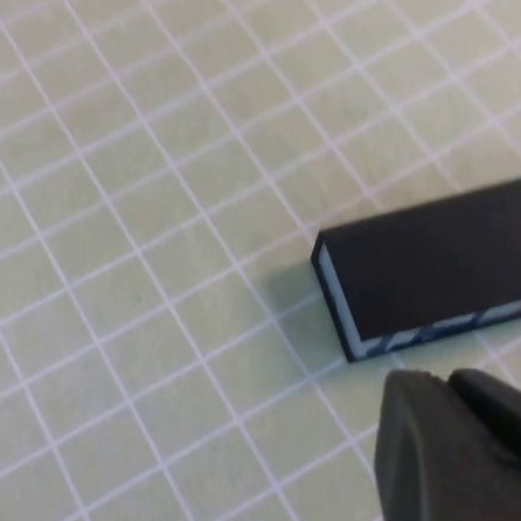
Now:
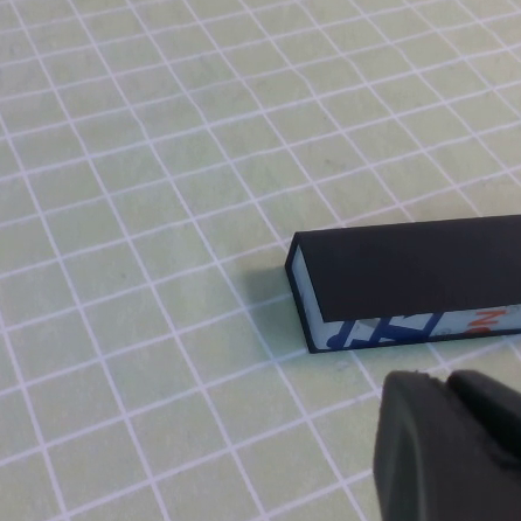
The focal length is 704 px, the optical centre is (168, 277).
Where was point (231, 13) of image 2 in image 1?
out of view
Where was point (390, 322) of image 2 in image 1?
[432, 326]
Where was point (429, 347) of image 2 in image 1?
[476, 335]
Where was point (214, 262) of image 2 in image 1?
[233, 265]
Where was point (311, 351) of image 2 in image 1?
[349, 360]
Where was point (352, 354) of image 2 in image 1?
[393, 356]
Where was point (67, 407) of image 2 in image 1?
[101, 461]
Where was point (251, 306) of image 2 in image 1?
[280, 315]
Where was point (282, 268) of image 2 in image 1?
[308, 261]
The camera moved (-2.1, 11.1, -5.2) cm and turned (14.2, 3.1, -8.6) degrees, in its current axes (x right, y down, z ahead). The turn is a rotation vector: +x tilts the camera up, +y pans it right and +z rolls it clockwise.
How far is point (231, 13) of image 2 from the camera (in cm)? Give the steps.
In image 1: out of view, so can't triangulate
Estimated depth ≈ 61.5 cm
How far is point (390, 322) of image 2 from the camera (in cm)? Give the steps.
In image 1: (432, 326)
Lens distortion: small
With the camera's turn undone = (432, 326) rotated by (-14.2, -3.1, 8.6) degrees = (379, 544)
Shift in y = 544 - 322 = 222 px
Pixels from centre = 544 - 277 = 267 px
Depth = (focal length * move down - pixels from centre * move ahead) / shift = (704 * 11.1 - 267 * (-5.2)) / 222 = (7814.4 - (-1388.4)) / 222 = 9202.8 / 222 = 41.5 cm
